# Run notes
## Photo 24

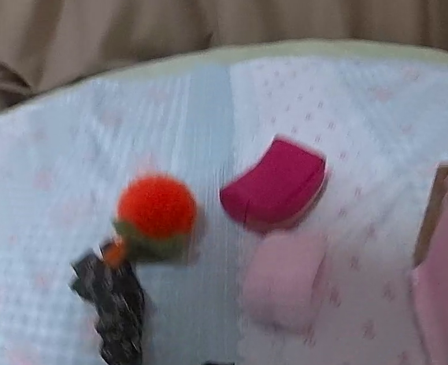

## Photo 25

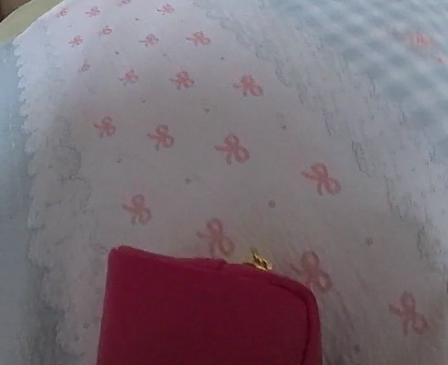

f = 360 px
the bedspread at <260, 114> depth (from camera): 6.4in.
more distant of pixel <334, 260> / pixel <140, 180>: Pixel <140, 180>.
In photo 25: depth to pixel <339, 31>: 7.3in.
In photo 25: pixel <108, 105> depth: 7.6in.
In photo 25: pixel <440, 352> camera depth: 3.7in.
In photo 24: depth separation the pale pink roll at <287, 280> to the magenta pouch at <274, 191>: 3.1in.
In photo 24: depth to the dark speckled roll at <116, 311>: 9.7in.
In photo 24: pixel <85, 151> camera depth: 19.2in.
